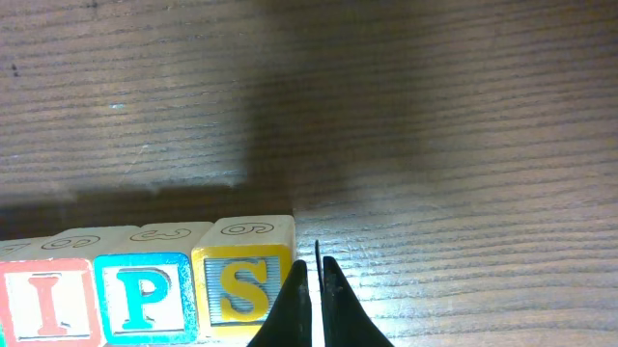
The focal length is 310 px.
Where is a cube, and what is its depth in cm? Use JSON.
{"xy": [142, 274], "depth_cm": 9.4}
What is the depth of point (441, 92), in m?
0.116
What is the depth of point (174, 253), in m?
0.093
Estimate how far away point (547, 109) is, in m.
0.117
